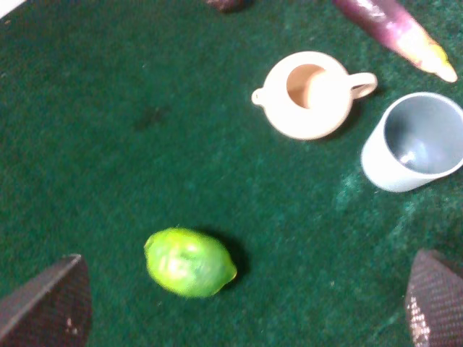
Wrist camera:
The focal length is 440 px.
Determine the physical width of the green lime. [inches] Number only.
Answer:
2.4
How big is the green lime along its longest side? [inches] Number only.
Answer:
3.5
